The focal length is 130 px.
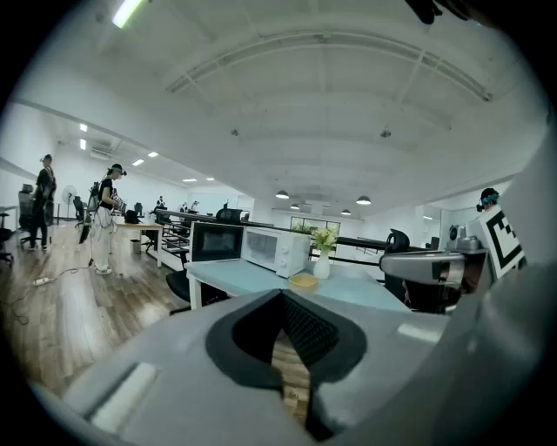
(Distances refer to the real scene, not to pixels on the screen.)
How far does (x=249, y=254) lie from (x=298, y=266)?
0.36 metres

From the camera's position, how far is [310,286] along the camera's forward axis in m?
0.60

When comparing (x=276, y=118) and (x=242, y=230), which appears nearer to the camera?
(x=242, y=230)

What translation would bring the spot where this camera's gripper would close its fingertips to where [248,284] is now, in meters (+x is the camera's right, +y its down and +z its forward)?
(-0.160, 0.221, 0.470)

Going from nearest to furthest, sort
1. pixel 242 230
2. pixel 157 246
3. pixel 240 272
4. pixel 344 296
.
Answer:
pixel 344 296
pixel 240 272
pixel 242 230
pixel 157 246

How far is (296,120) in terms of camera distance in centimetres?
222.8

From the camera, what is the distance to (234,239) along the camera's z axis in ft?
2.94

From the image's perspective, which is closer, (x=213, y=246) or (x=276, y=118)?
(x=213, y=246)

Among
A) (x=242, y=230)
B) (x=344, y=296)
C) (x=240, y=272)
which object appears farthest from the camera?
(x=242, y=230)

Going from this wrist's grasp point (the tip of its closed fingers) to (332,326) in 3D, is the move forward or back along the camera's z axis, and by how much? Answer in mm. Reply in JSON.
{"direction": "back", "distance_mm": 52}

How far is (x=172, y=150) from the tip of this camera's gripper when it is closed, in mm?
3064

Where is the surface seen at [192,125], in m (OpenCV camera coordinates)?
(-1.662, -1.884, 1.874)

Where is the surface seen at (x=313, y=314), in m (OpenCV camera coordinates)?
(0.020, 0.054, 0.071)

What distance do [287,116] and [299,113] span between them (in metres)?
0.25

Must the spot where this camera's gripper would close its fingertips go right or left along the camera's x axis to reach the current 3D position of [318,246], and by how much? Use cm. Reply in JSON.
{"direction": "right", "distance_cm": 22.0}

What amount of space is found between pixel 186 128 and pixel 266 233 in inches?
105.62

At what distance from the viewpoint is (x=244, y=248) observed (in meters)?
0.94

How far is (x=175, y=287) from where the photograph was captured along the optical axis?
2.882ft

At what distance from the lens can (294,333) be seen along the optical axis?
84mm

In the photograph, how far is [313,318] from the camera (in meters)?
0.07

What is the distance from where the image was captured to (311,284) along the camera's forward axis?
2.049 ft

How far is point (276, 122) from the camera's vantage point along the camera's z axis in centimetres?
232.1

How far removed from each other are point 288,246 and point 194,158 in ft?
9.46

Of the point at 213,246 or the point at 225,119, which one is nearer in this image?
the point at 213,246

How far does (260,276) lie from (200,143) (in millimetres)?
2903

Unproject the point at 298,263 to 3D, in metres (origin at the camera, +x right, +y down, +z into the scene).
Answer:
(0.106, 0.236, 0.803)

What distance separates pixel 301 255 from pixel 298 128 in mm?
2728
